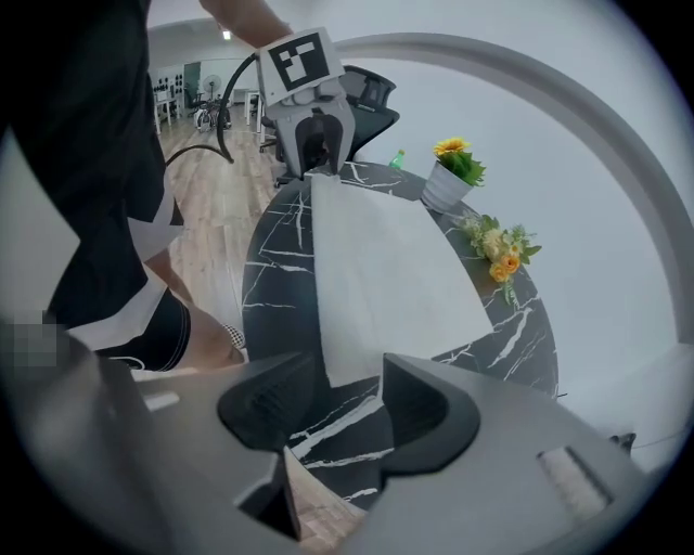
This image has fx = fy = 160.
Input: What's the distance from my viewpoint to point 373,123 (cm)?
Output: Estimated at 76.5 centimeters.
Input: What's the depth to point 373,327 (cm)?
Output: Depth: 15.1 centimeters.
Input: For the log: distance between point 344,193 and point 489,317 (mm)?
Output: Around 320 millimeters.
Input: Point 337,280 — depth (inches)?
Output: About 6.6 inches.
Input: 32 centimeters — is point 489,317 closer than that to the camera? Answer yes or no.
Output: yes
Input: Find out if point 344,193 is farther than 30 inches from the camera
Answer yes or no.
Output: no
